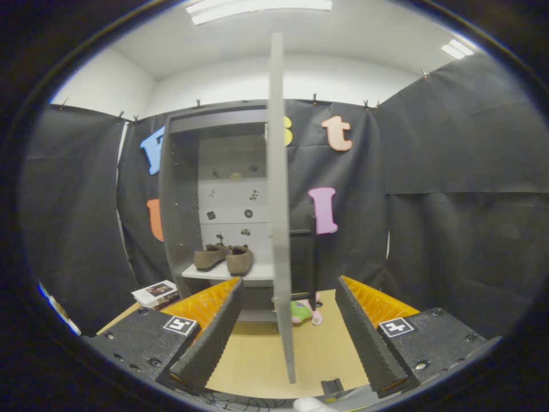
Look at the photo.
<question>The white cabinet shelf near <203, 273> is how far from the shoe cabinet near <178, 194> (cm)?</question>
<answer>about 35.1 centimeters</answer>
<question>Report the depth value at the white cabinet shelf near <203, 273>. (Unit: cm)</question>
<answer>about 58.4 centimeters</answer>
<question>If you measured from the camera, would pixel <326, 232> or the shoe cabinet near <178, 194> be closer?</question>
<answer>the shoe cabinet near <178, 194></answer>
